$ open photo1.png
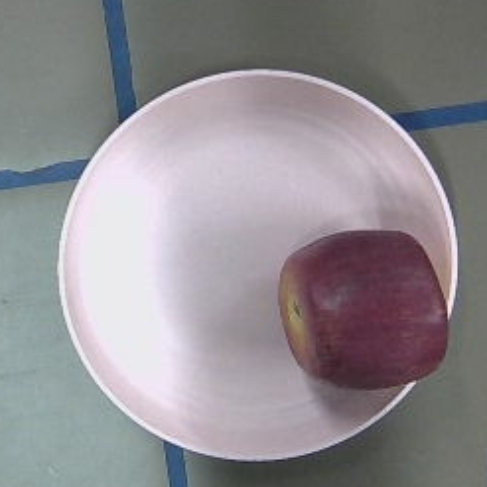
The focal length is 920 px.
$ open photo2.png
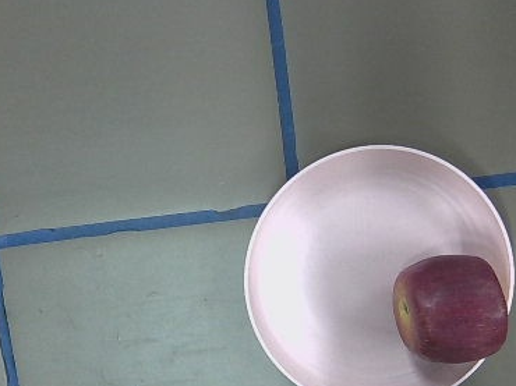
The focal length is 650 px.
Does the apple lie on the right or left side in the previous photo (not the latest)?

Right

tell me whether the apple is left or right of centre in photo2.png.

Right

